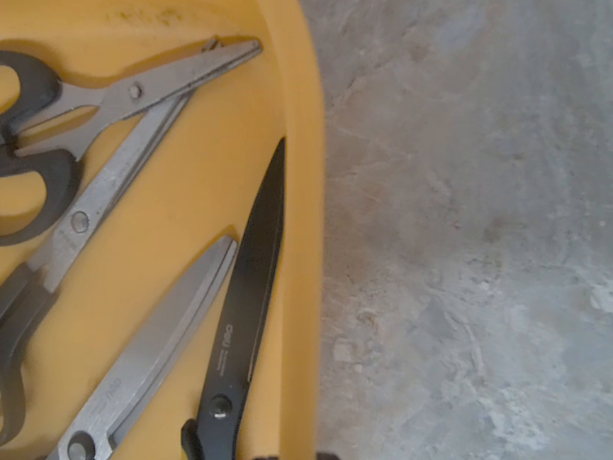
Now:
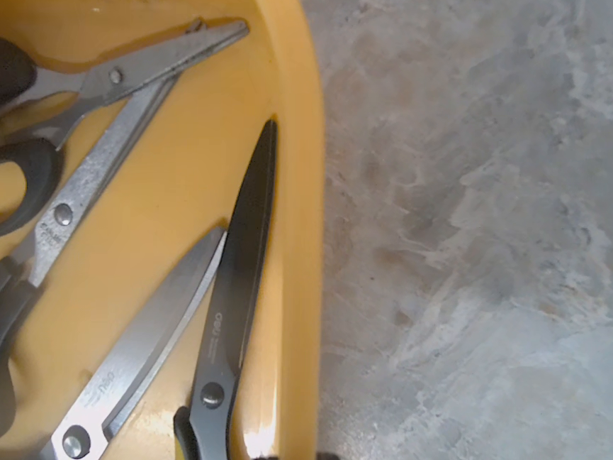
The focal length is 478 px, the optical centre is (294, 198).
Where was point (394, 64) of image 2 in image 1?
[338, 434]
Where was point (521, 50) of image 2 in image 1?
[443, 405]
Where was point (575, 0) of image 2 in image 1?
[475, 355]
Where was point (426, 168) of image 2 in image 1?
out of view
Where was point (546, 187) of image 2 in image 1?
out of view
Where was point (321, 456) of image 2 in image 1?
on the gripper
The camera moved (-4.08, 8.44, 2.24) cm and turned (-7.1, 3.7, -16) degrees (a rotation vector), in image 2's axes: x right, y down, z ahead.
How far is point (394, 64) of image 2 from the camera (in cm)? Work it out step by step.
Same point in image 1: (338, 434)
Lens distortion: small, but non-square pixels can throw off triangulation
Estimated depth ~ 13.4 cm
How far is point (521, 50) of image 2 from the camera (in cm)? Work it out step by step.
Same point in image 1: (443, 405)
Lens distortion: small, but non-square pixels can throw off triangulation
Estimated depth ~ 12.7 cm
